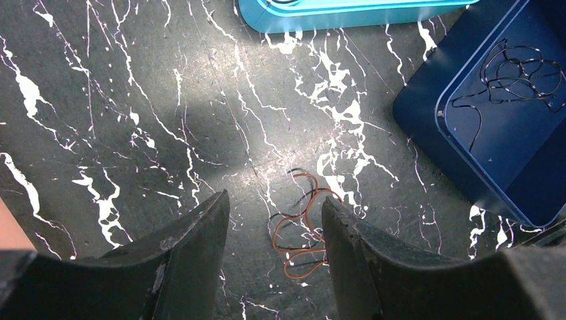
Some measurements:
Could you estimate how far the shallow square teal plastic tray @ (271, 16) is from the camera?
(A) 0.40 m
(B) 0.19 m
Answer: B
